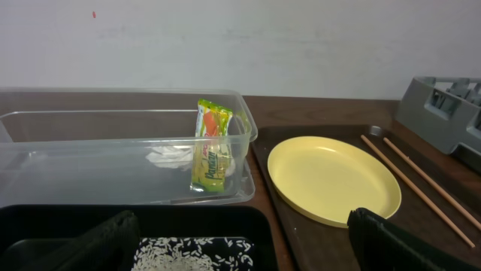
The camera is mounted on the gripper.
Horizontal alignment with the black tray seen at (37, 226) requires moving which way, left or right?

I'm going with left.

What's the approach-axis offset to the black tray seen at (37, 226) from the fingertips?

Roughly 10.5 cm ahead of the tips.

Looking at the wrist camera feed, what's the up/down separation between the black tray seen at (37, 226) and the gripper's pointing line?

11.4 cm down in the wrist view.

